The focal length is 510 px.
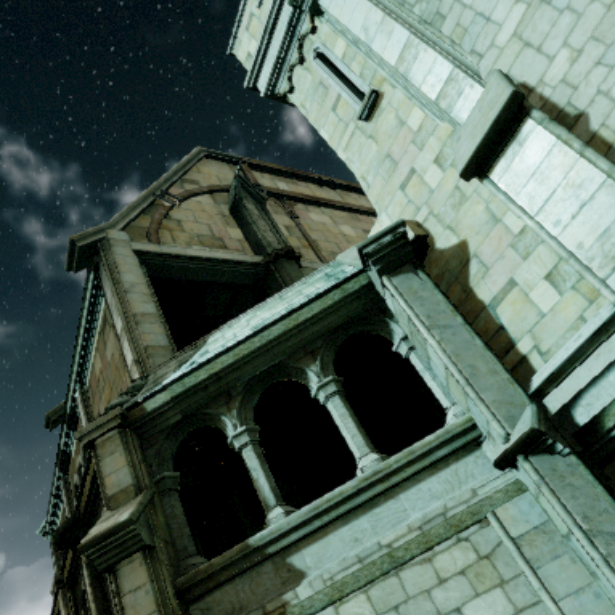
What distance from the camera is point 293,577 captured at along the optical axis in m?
5.59

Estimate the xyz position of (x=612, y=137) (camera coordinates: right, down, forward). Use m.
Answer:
(3.02, -1.63, 5.40)

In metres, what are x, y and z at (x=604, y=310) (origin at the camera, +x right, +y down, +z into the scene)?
(2.87, 0.06, 5.01)

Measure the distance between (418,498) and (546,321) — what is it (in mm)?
2455

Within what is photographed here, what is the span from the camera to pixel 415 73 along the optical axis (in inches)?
307

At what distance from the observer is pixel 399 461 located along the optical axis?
19.3 feet

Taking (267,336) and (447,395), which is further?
(267,336)

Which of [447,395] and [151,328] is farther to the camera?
[151,328]

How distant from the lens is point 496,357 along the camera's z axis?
18.8 ft

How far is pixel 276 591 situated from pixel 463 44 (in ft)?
24.1

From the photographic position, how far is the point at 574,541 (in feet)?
15.1

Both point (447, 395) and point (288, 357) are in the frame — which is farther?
point (288, 357)

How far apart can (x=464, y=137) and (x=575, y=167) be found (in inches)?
65.9

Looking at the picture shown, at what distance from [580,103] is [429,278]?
236 cm

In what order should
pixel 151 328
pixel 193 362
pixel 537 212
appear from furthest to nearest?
pixel 151 328 → pixel 193 362 → pixel 537 212

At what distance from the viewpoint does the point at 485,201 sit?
21.9 feet

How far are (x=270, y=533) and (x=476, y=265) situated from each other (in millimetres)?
4205

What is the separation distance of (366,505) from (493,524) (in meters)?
1.46

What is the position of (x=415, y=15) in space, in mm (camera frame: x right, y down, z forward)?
(1539, -4088, 8097)

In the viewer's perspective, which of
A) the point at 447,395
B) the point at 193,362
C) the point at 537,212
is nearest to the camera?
the point at 537,212

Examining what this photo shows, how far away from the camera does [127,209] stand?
13128mm

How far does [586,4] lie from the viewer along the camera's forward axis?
587cm

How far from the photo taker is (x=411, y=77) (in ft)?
25.8
